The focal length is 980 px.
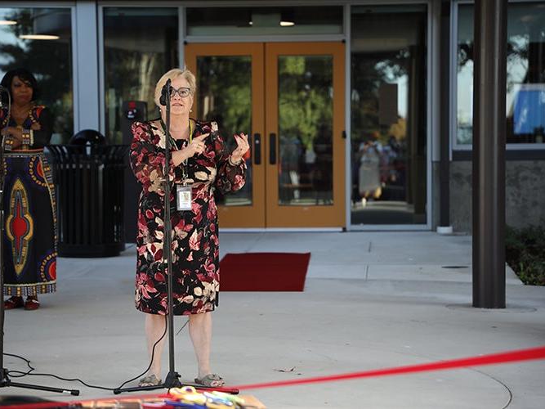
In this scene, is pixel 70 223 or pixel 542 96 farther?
pixel 542 96

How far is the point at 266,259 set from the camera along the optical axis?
11.0 m

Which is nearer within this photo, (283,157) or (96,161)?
(96,161)

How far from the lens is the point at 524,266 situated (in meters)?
10.5

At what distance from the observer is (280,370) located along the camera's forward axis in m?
5.88

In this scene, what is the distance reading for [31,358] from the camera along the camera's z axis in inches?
245

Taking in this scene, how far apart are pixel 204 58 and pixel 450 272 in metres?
5.49

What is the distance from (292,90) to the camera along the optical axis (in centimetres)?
1374

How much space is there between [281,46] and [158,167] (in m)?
8.80

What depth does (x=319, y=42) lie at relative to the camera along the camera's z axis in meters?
13.7

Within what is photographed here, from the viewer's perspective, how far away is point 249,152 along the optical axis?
45.1 ft

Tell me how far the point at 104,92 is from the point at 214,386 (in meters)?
9.12

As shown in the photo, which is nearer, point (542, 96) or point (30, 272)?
point (30, 272)

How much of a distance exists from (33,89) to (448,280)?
4306 millimetres

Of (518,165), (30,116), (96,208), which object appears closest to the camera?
(30,116)

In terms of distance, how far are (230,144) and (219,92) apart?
746 mm

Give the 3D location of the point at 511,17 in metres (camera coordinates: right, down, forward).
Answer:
(3.29, -2.58, 13.47)

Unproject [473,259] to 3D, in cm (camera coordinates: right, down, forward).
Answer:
(166, 46, 806)

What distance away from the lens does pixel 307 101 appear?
45.2ft

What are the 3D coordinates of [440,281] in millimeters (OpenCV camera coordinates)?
(1612, 743, 9394)

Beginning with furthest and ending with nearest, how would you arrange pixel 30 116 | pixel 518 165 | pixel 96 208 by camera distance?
pixel 518 165, pixel 96 208, pixel 30 116

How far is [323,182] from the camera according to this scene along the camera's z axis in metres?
13.8

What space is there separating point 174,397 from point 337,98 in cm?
1101
